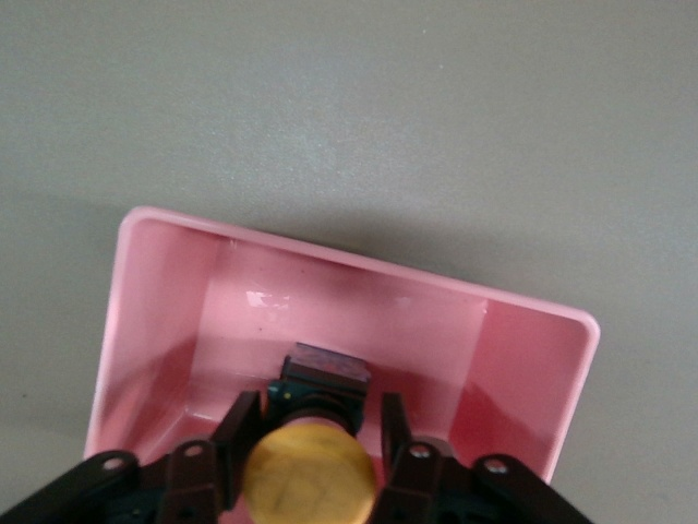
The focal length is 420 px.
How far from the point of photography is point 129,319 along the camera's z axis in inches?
5.01

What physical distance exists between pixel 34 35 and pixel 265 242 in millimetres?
147

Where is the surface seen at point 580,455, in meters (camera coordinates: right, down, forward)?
(0.115, 0.096, 0.210)

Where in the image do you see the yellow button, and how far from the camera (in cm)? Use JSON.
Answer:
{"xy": [308, 473], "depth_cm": 11.6}

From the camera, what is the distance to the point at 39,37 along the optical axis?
174 millimetres

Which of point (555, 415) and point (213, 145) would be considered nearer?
point (555, 415)

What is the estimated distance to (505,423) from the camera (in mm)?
161

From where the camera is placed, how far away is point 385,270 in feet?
0.405

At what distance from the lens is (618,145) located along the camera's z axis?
18.8 centimetres

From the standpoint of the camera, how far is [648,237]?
0.195 m

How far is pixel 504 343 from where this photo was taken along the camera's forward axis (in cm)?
17.4

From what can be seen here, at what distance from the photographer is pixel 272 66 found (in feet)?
0.586

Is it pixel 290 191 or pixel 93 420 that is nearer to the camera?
pixel 93 420

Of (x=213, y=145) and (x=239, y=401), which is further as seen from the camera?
(x=213, y=145)

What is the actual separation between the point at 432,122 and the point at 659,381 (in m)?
0.168

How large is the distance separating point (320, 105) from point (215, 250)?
7.8 centimetres

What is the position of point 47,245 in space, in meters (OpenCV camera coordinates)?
(-0.135, -0.008, 0.186)

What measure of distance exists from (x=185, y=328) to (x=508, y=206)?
0.150m
